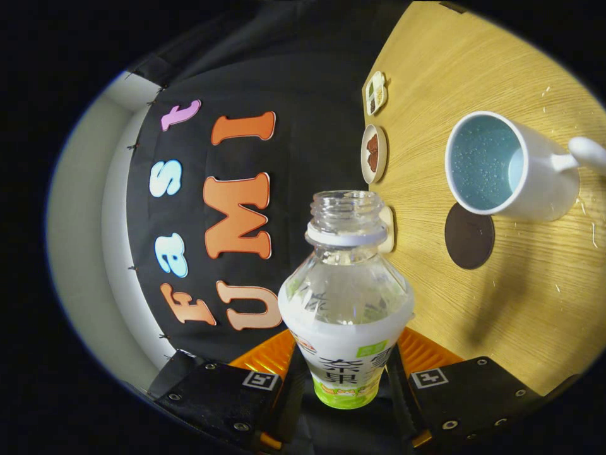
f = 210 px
The depth of the spot at (195, 315) is 86 cm.
The spot at (304, 315) lies at roughly 8 cm from the camera.
The distance between the lens and the spot at (476, 296) is 18 cm.
Out of the spot at (322, 248) and the spot at (461, 110), closest to the camera is the spot at (322, 248).
From the viewpoint of this photo, the spot at (293, 95) is 74 cm away.
Looking through the camera, the spot at (328, 353) is about 8 cm away.
The estimated distance from the spot at (461, 110) to the spot at (195, 315) is 124 cm.
